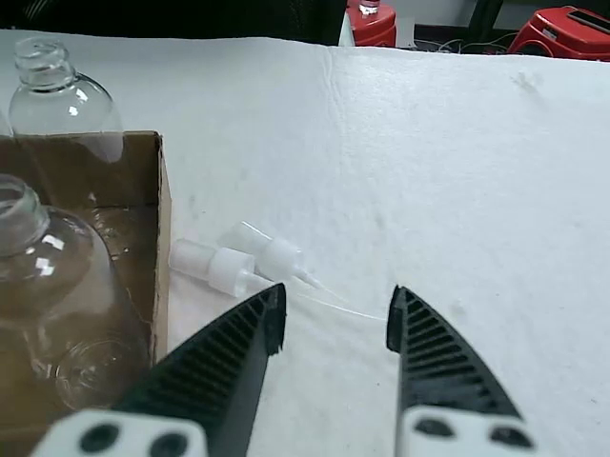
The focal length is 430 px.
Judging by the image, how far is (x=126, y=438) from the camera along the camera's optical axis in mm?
72

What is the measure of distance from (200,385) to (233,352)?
1.4 cm

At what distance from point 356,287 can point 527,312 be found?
0.102 meters

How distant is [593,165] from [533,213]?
9.5cm

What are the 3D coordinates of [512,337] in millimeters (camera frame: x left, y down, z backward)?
(-113, 61, -244)

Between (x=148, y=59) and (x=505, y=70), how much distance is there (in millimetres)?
358

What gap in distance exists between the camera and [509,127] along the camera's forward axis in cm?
38.4

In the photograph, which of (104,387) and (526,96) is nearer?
(104,387)

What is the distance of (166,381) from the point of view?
9.2cm

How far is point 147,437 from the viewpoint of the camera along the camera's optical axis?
2.87 inches

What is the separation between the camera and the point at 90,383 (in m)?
0.203

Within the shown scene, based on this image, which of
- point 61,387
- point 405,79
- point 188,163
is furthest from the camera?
point 405,79

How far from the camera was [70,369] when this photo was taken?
207mm

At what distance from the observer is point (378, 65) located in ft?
1.424

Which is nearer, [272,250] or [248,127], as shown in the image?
[272,250]

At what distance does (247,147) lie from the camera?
333mm

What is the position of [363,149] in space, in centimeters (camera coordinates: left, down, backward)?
(-4.1, -6.4, -34.5)

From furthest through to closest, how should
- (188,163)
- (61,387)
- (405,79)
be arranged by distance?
(405,79)
(188,163)
(61,387)

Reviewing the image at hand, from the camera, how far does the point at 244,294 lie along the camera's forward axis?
0.814 ft

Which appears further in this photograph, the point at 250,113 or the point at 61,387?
the point at 250,113

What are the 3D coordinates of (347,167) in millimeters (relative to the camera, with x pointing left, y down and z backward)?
(-26, -48, -329)

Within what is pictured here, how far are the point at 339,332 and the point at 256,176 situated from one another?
134 mm

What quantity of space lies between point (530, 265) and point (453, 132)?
5.55 inches
